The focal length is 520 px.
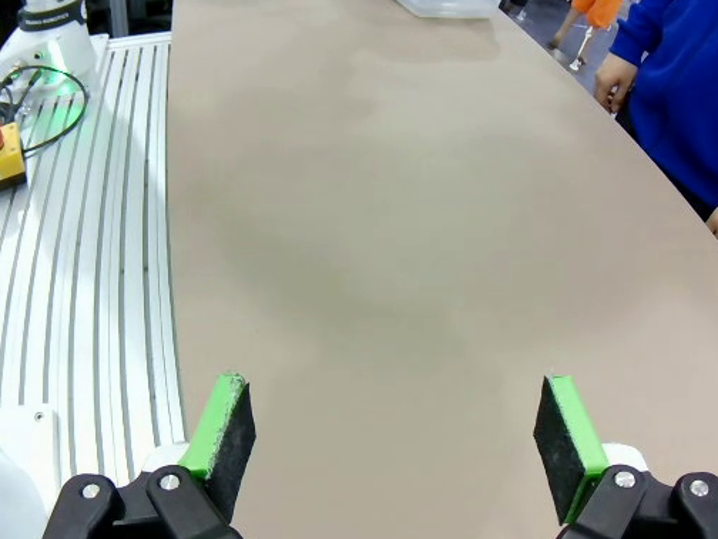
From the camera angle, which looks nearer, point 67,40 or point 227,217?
point 227,217

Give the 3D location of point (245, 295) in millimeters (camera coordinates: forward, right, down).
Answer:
(398, -89, 21)

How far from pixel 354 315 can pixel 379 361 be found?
43mm

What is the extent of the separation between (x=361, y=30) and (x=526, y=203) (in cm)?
40.0

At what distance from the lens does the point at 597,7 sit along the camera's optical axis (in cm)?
258.4

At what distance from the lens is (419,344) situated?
0.388 metres

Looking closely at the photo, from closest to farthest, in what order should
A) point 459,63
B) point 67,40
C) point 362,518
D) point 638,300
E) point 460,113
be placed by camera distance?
point 362,518 → point 638,300 → point 460,113 → point 459,63 → point 67,40

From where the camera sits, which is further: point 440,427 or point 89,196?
point 89,196

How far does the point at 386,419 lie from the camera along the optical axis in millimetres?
346

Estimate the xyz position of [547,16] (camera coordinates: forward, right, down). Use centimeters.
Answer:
(332.6, 138.5, -187.0)

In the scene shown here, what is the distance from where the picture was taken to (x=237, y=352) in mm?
365

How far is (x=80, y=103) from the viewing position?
2.540ft

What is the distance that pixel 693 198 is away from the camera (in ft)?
2.396

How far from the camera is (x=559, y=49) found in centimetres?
293.1

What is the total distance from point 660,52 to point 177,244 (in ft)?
2.718

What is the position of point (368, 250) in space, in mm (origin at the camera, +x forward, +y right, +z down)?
(442, 8, -16)

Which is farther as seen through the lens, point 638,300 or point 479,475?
point 638,300

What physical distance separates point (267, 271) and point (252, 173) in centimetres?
12.4

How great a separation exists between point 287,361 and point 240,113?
315 millimetres

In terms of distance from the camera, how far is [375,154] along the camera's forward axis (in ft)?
1.731

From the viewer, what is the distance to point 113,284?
562 mm

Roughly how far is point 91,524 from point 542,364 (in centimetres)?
36.7

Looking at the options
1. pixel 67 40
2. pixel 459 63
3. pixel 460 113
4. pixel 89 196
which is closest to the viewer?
pixel 460 113
